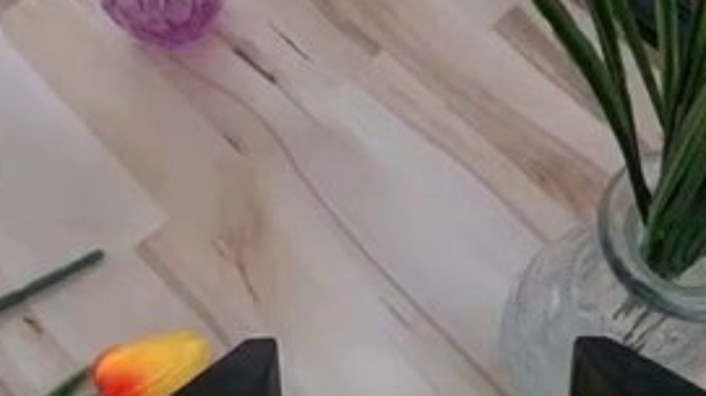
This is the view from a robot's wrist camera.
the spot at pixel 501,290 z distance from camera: 35.8 centimeters
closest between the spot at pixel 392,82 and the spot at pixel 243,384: the spot at pixel 243,384
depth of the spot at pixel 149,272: 36.4 centimeters
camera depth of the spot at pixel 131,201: 37.9 centimeters
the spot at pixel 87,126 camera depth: 39.7 centimeters
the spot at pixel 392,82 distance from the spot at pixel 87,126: 14.5 centimeters
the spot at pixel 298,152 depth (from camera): 38.9 centimeters
